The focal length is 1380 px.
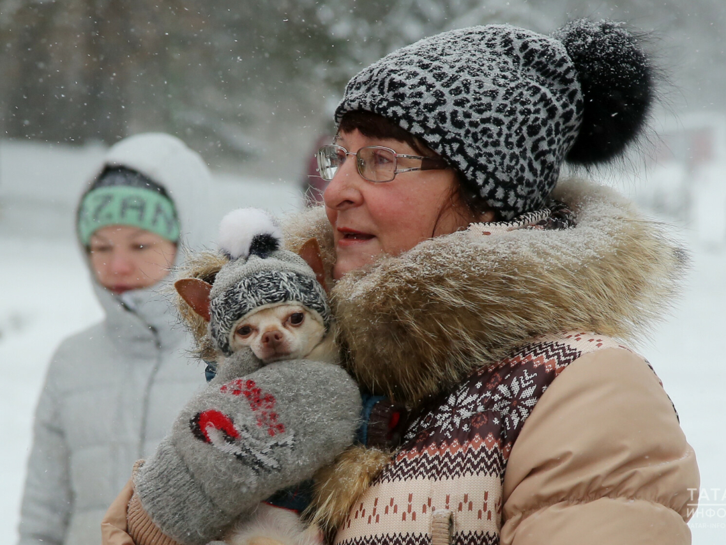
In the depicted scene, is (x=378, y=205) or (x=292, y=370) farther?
(x=378, y=205)

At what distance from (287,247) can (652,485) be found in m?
1.50

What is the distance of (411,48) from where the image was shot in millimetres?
3269

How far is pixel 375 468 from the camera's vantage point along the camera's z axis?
2.51 metres

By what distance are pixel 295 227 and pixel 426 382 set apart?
1.12 m

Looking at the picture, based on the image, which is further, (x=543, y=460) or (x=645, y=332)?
(x=645, y=332)

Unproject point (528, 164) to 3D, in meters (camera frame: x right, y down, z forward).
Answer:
(0.37, -0.24, 3.09)

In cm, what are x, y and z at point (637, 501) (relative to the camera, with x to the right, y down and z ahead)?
(44, 36, 221)

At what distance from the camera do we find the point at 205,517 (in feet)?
8.06

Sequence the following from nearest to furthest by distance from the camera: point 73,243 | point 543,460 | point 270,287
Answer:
point 543,460
point 270,287
point 73,243

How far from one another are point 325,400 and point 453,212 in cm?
79

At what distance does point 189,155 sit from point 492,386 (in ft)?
13.3

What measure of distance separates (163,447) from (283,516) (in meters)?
0.26

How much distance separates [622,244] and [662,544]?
844 mm

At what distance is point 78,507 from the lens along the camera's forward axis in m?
4.92

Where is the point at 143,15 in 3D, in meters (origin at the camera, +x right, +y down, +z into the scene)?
(-3.68, -4.32, 23.22)

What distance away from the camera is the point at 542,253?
2.69 metres

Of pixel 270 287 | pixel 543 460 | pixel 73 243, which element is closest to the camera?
pixel 543 460

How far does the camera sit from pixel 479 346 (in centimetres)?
260

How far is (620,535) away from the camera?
2.15m

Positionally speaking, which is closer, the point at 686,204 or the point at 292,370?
the point at 292,370

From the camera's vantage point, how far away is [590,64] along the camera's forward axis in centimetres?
330

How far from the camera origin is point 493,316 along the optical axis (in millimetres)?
2610
